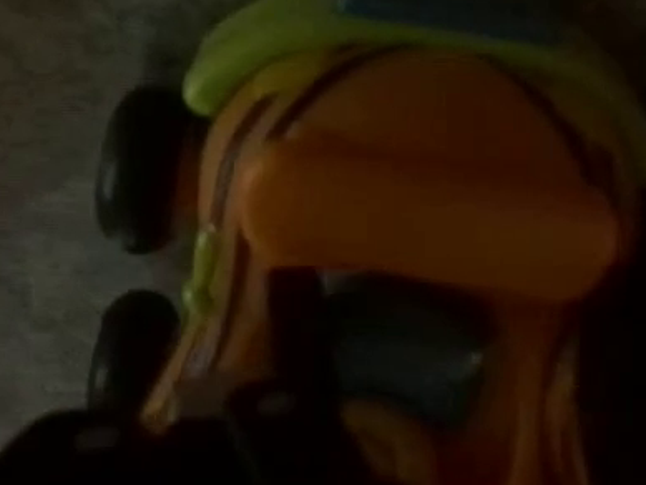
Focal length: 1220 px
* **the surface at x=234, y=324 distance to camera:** 16 centimetres
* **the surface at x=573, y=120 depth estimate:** 16 centimetres
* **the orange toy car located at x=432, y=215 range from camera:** 15 centimetres
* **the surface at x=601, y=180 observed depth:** 16 centimetres
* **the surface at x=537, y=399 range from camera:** 17 centimetres
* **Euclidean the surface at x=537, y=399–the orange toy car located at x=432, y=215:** 3 centimetres
